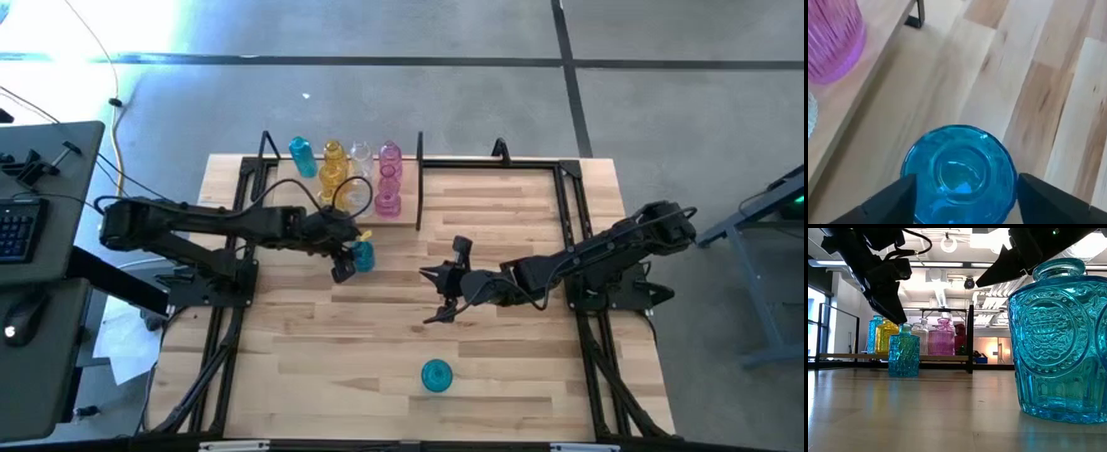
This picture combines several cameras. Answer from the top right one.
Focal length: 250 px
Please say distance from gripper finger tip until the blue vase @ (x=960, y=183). approx 0.6 cm
